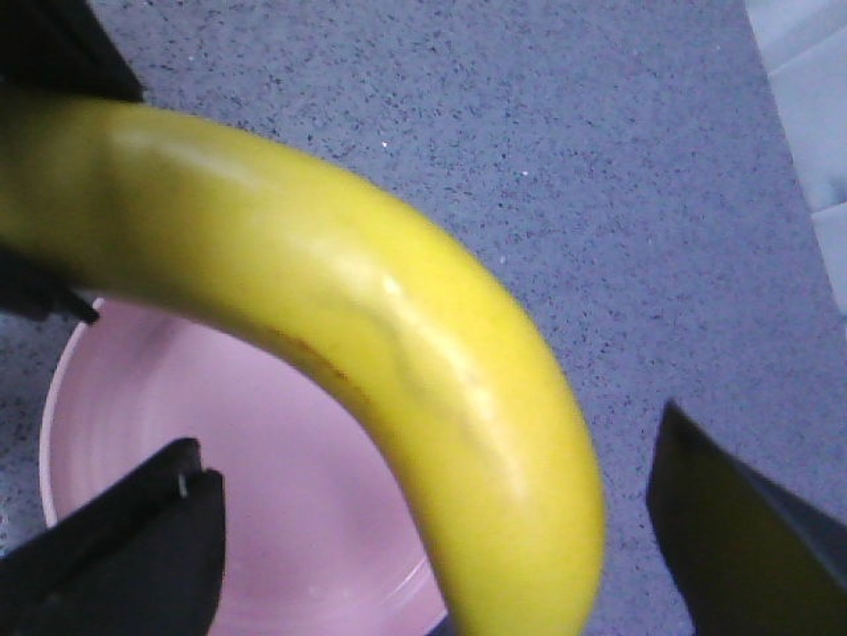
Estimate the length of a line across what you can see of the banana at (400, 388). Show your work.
Real span ≈ 12.7 cm
Edge pixels: (56, 95), (602, 560)
Span in pixels = √((602 − 56)² + (560 − 95)²) = 717 px
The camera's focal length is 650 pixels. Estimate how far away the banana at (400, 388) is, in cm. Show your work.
Depth = focal length × real span / span in pixels = 650 × 12.7 / 717 = 11.5 cm
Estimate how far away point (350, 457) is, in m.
0.302
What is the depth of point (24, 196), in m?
0.113
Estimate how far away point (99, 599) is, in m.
0.078
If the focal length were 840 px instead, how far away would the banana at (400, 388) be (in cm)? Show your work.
Depth = focal length × real span / span in pixels = 840 × 12.7 / 717 = 14.9 cm
